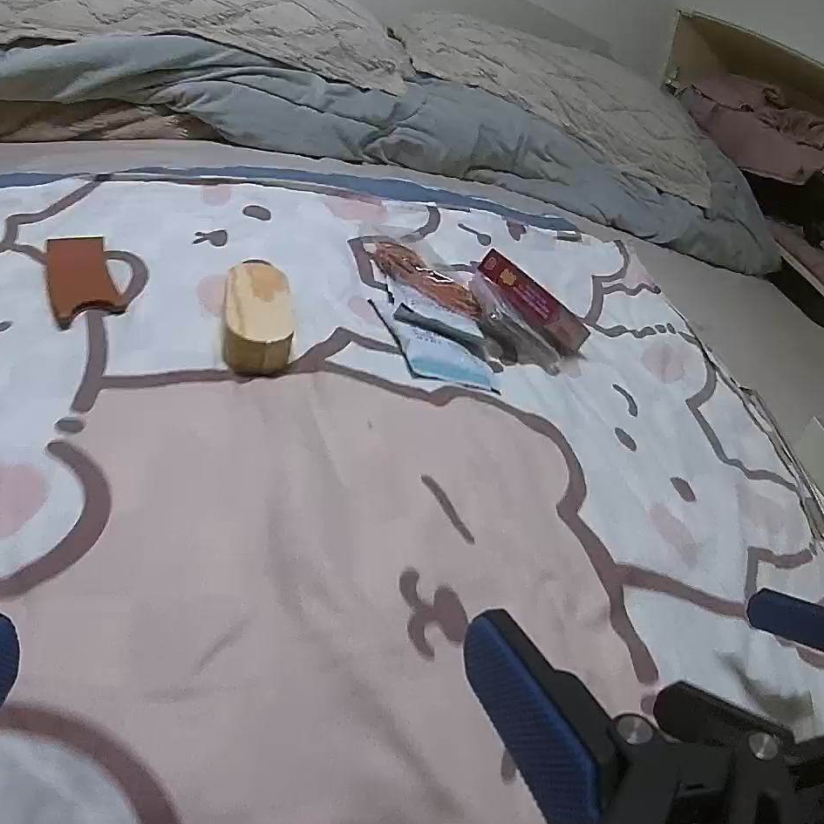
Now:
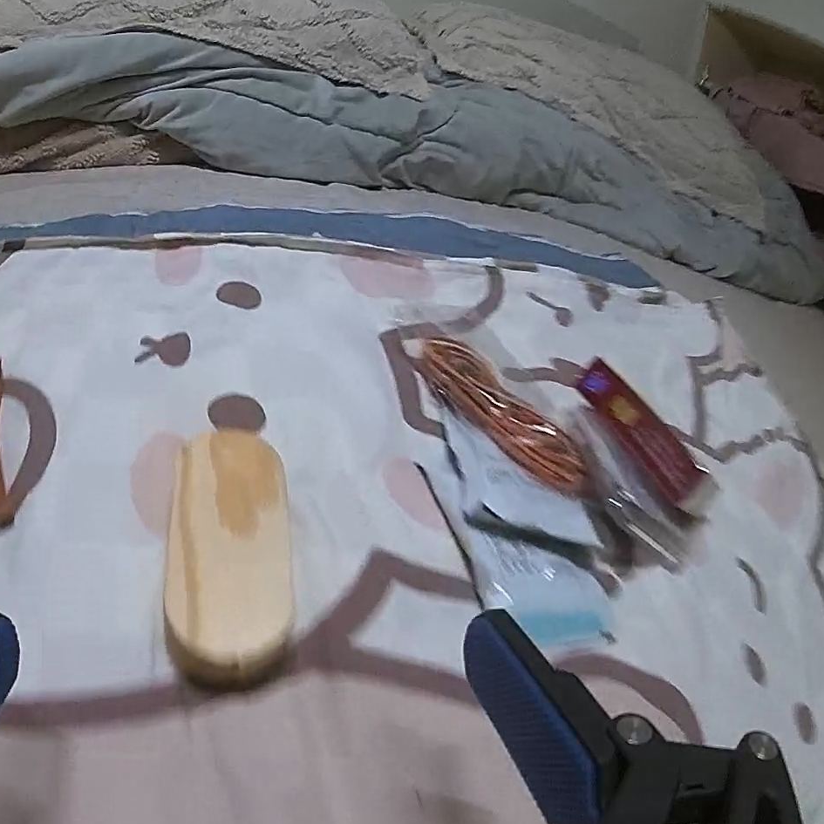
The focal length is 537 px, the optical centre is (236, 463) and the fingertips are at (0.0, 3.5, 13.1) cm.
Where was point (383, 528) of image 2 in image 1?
[345, 321]
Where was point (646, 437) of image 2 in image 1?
[522, 290]
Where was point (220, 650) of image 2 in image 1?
[256, 338]
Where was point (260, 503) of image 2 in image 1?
[275, 290]
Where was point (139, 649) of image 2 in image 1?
[208, 357]
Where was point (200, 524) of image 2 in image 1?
[243, 295]
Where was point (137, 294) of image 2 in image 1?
[190, 209]
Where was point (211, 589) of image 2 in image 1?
[250, 318]
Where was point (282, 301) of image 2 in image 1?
[286, 217]
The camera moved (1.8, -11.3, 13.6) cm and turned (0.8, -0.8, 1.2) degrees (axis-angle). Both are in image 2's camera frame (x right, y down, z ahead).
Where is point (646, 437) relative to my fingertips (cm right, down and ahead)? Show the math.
Same point in image 1: (522, 290)
Lens distortion: too large to triangulate
Depth by eye ~ 19.9 cm
Right of the camera ~ 19.4 cm
Down from the camera ~ -1.2 cm
Offset = (right, down, depth) - fingertips = (19.4, -1.2, 19.9) - (0.0, 3.5, 13.1) = (19.4, -4.7, 6.8) cm
Between the fingers? no
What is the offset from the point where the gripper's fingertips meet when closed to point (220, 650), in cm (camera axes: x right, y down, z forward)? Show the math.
Same point in image 1: (256, 338)
Lens distortion: small
Corrected for the turn = (256, 338) rotated by (-0.8, 0.8, -1.2) degrees = (261, 345)
Shift in y = 345 - 650 = -305 px
Pixels from centre = 345 - 463 = -118 px
Depth = (focal length * move down - pixels from centre * move ahead) / shift = (537 * (-11.3) - (-118) * 13.6) / (-305) = (-6068.1 - (-1604.8)) / (-305) = -4463.3 / (-305) = 14.6 cm
Right of the camera ~ -0.5 cm
Down from the camera ~ 5.4 cm
Offset = (right, down, depth) - fingertips = (-0.5, 5.4, 14.6) - (0.0, 3.5, 13.1) = (-0.5, 1.9, 1.5) cm
Between the fingers? no
